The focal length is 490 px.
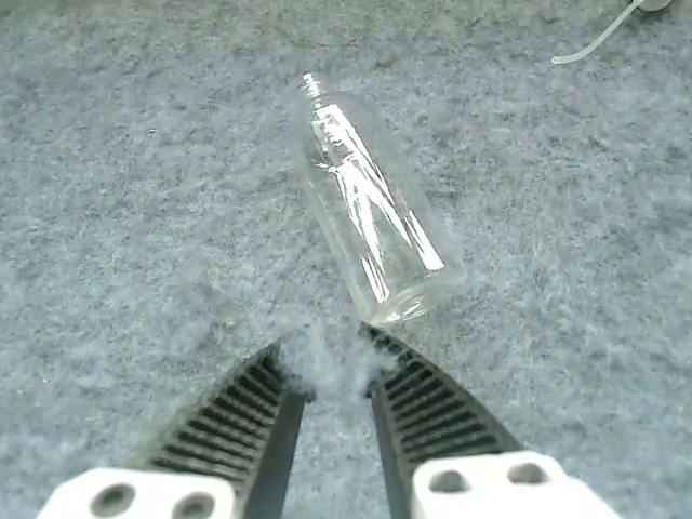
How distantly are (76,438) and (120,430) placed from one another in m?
0.016

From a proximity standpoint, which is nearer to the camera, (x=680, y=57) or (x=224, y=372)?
(x=224, y=372)

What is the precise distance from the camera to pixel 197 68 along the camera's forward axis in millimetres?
252

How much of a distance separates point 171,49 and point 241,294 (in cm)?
14.7

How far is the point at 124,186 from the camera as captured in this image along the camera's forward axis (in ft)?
0.732

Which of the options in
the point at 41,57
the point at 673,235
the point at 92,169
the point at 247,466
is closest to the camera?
the point at 247,466

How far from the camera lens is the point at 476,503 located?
0.071 metres

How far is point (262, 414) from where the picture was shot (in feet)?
0.326

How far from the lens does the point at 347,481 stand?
0.169m

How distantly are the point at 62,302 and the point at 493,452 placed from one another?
184mm

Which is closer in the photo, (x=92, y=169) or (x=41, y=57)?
(x=92, y=169)

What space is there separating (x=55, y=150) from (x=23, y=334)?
0.091 m

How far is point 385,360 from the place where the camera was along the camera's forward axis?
11.4 centimetres

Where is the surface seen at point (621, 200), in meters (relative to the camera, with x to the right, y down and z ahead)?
(0.118, -0.026, 0.210)

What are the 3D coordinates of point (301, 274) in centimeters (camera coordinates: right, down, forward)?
(-1.9, 0.5, 20.2)

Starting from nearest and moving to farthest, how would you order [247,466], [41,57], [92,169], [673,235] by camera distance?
[247,466] → [673,235] → [92,169] → [41,57]

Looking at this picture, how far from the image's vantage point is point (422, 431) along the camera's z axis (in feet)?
0.304

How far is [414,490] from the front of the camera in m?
0.075

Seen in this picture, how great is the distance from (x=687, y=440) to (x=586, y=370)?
1.56 inches

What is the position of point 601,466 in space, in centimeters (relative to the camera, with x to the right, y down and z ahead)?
(8.8, 7.1, 16.9)

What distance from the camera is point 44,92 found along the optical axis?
249 millimetres

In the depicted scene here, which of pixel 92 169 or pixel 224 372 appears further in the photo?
pixel 92 169

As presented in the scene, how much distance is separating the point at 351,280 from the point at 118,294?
0.096 meters
